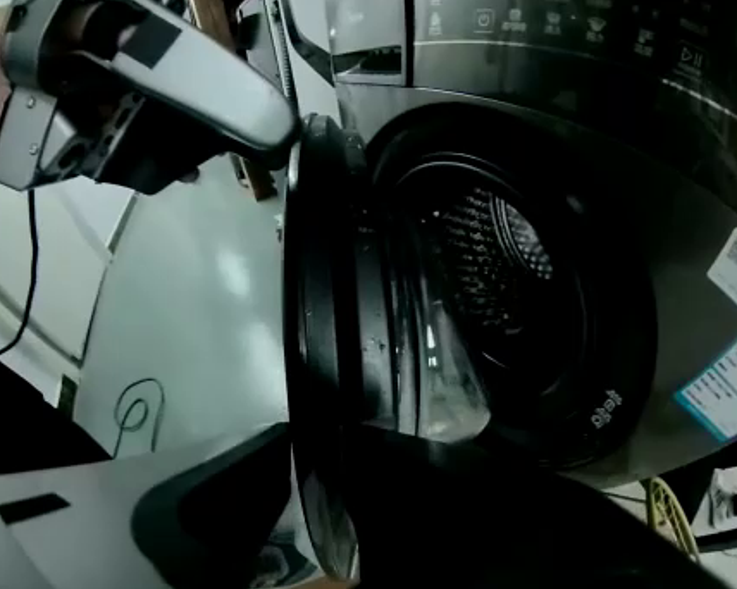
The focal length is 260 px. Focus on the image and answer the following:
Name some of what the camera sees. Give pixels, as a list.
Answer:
- drum (491,283)

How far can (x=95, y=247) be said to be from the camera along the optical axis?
1.15 m

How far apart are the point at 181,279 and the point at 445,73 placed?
1.41m

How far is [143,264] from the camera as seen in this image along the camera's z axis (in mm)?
1228

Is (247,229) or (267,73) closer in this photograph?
(267,73)

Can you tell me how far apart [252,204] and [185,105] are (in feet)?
5.93

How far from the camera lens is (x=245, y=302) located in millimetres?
1043

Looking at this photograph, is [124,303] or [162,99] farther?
[124,303]

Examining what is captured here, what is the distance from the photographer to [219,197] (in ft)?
5.71

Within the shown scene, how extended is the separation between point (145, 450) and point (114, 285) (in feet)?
3.68

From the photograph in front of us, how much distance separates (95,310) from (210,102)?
1719mm

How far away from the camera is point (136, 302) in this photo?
3.351 feet

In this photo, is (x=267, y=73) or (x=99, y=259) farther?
(x=99, y=259)

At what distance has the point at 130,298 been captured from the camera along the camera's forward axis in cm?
103.8

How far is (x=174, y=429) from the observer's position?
646 millimetres

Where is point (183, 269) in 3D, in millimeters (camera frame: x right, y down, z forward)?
(-996, -145, 1188)

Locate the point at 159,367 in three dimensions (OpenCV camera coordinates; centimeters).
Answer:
(-81.1, 29.0, 79.4)

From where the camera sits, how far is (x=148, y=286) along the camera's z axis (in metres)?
1.10
